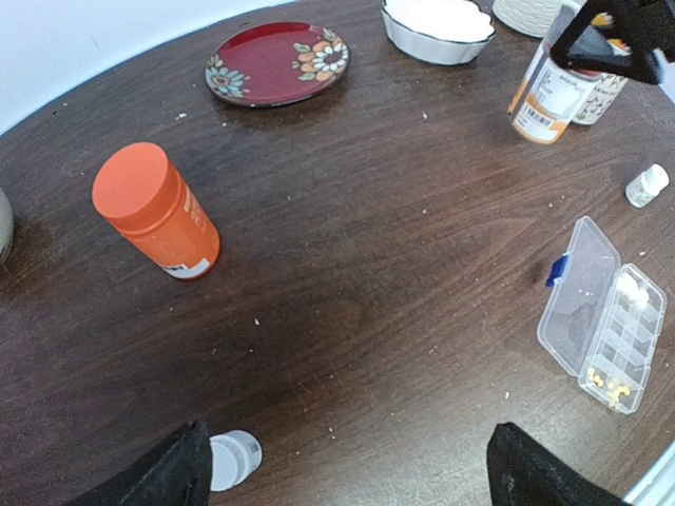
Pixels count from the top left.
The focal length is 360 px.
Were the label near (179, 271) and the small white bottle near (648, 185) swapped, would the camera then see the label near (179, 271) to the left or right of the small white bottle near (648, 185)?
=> Right
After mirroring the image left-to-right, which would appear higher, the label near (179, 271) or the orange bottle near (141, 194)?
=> The orange bottle
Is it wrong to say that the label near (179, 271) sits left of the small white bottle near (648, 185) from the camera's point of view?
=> No
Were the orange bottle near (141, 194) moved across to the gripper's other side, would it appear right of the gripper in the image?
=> Yes
